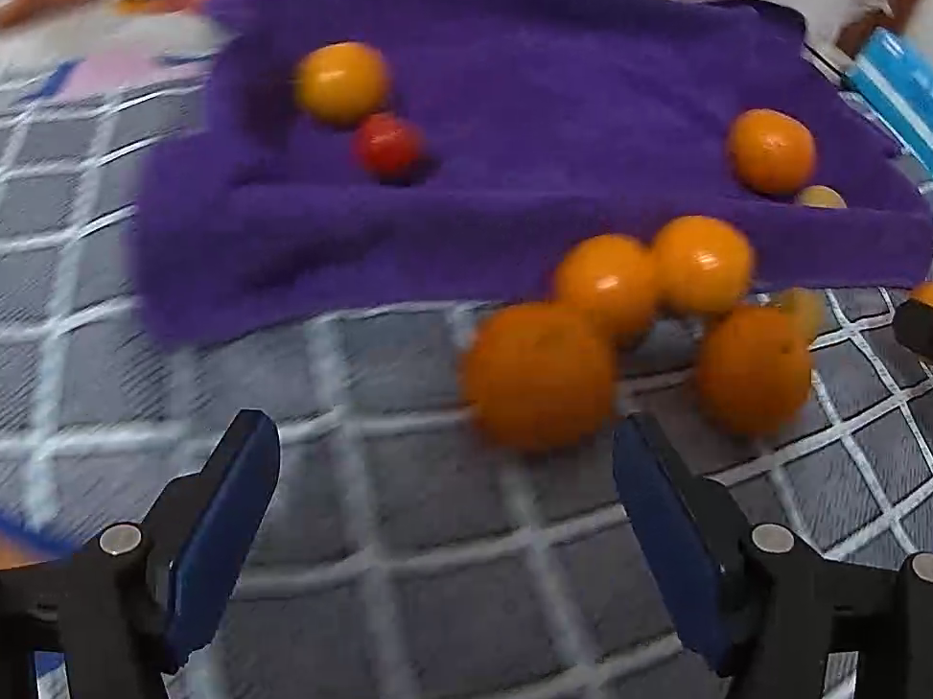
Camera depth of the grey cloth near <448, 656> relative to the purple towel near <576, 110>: closer.
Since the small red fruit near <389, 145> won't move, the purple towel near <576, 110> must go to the left in the image to meet it.
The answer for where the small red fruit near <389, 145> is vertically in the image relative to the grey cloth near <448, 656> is up.
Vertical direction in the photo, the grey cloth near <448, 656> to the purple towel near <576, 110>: up.
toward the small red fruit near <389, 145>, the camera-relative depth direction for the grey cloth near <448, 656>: farther
